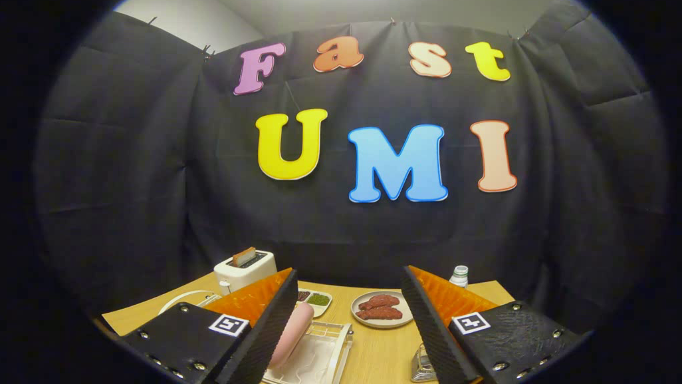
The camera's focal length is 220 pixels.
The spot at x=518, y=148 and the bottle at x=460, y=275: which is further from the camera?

the spot at x=518, y=148

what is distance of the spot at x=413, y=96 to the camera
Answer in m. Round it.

about 0.70m

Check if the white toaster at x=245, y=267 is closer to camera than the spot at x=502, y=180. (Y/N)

Y

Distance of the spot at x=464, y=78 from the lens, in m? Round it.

about 0.65m

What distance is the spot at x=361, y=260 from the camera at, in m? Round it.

about 0.75m

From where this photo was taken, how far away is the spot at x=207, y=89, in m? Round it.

about 0.86m

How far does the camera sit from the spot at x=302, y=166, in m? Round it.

about 0.78m

